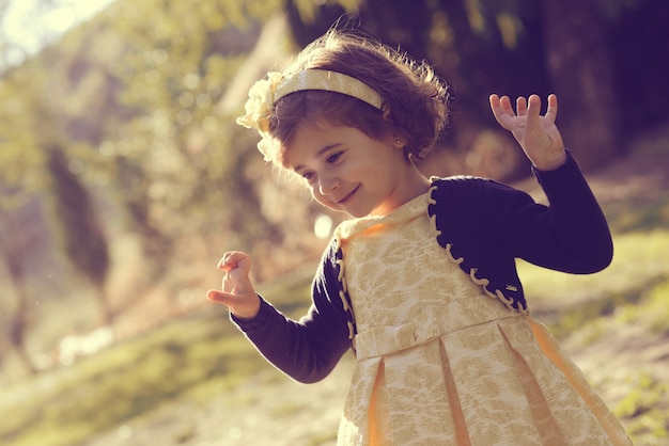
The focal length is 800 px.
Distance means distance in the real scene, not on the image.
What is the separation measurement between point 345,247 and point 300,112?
38cm

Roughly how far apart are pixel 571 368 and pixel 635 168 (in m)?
7.98

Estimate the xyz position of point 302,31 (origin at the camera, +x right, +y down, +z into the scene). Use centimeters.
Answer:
(-35, -212, 888)

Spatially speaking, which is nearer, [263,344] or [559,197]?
[559,197]

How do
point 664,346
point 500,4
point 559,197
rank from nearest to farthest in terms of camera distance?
1. point 559,197
2. point 664,346
3. point 500,4

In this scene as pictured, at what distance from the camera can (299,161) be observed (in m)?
2.06

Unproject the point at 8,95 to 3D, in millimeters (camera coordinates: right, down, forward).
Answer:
(-5895, -2306, 14523)

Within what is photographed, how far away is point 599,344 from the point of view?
4.44m

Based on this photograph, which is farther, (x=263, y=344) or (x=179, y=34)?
(x=179, y=34)

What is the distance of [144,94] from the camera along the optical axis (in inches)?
527

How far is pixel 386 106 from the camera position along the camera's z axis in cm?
211

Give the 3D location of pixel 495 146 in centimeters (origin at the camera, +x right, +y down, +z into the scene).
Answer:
(239, -114, 1197)

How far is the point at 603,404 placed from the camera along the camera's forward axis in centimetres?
196

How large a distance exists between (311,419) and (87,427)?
316cm

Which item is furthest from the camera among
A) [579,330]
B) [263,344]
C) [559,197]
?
[579,330]

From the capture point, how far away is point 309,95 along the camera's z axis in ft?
6.79

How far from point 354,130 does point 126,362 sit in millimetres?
7717

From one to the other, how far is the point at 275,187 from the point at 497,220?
11961 mm

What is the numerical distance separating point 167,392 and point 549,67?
5.97 m

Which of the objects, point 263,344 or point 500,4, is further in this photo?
point 500,4

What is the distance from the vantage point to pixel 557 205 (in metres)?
1.82

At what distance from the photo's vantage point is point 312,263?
12.6m

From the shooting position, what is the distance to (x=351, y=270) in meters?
2.09
